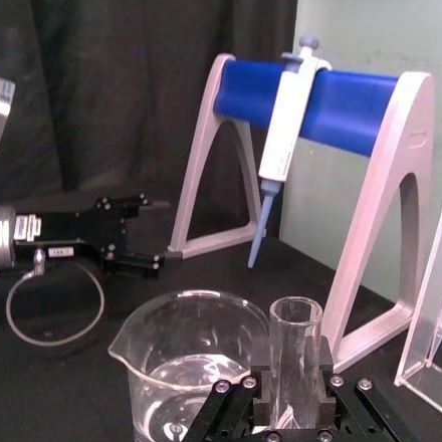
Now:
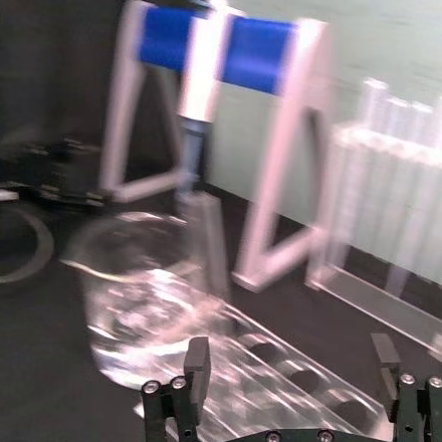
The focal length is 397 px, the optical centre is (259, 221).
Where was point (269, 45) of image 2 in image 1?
[360, 101]
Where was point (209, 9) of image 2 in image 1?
[296, 62]
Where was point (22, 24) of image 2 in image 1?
[114, 76]
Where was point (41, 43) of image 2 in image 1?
[129, 94]
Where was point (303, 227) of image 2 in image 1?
[386, 303]
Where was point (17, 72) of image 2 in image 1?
[104, 120]
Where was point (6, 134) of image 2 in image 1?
[88, 177]
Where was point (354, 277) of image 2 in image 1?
out of view
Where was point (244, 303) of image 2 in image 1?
hidden
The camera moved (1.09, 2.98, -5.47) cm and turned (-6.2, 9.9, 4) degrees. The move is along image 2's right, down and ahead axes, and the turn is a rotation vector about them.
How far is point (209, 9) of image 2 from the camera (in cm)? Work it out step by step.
In image 1: (296, 62)
Lens distortion: small
With the camera's turn undone = (296, 62) rotated by (6.2, -9.9, -4) degrees = (214, 9)
Disparity in x = 214 - 209 = 5 px, too small to triangulate
Depth by eye ≈ 40.4 cm
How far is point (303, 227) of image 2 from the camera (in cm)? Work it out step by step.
In image 1: (386, 303)
Lens distortion: small
With the camera's turn undone = (386, 303) rotated by (6.2, -9.9, -4) degrees = (316, 250)
Disparity in y = 250 - 227 = 23 px
Pixels from centre = 250 - 221 = 29 px
Depth = (focal length × move down - pixels from centre × move ahead) / disparity = (397 × 2.98 - 29 × (-5.47)) / 23 = (1183.06 - (-158.63)) / 23 = 1341.69 / 23 = 58.3 cm
